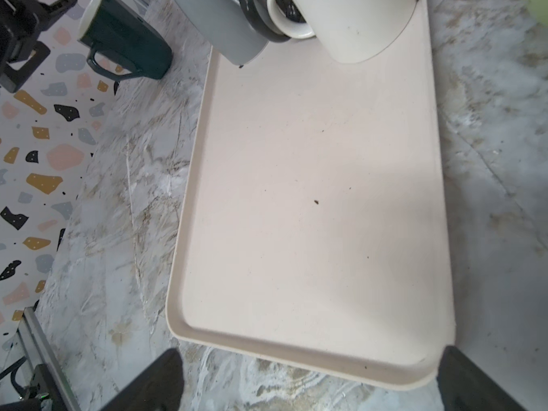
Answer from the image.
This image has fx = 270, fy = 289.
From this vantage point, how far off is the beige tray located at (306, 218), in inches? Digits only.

8.7

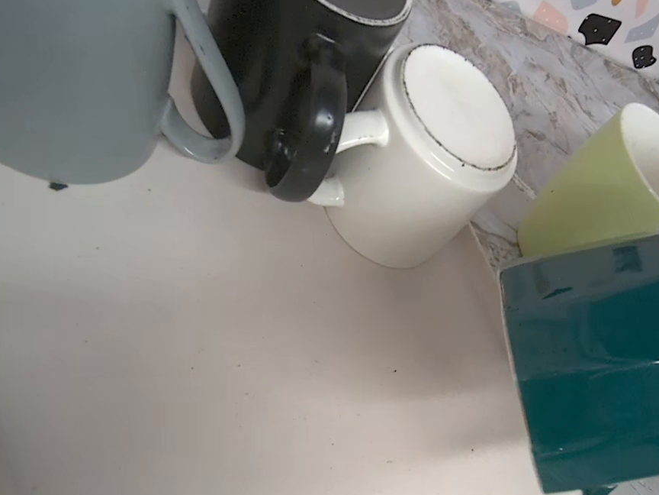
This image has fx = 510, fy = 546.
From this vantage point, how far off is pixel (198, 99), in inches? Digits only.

11.2

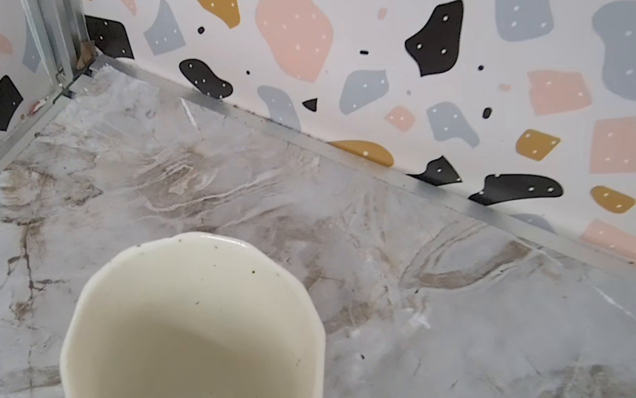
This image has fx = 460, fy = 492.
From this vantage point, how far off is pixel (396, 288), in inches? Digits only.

11.8

